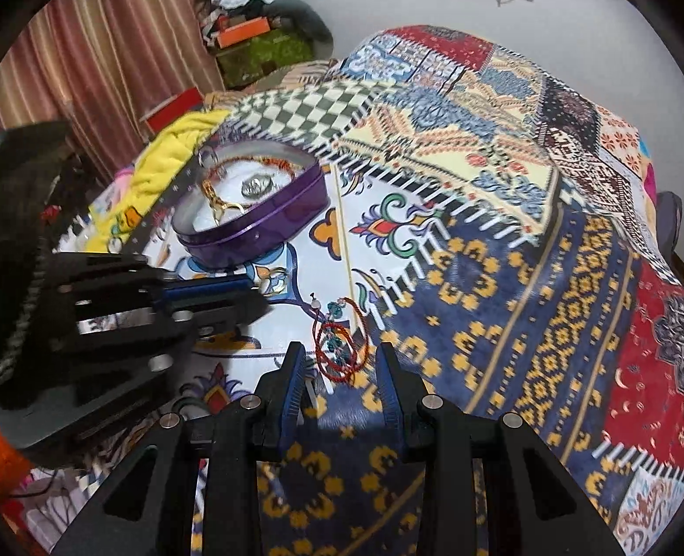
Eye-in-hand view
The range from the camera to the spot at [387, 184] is 177 mm.
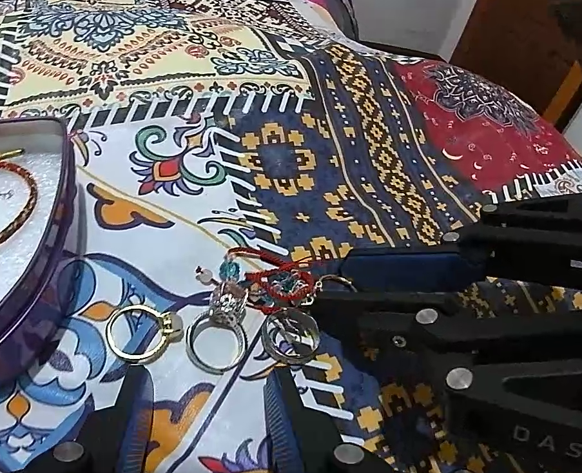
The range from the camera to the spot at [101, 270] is 130 mm.
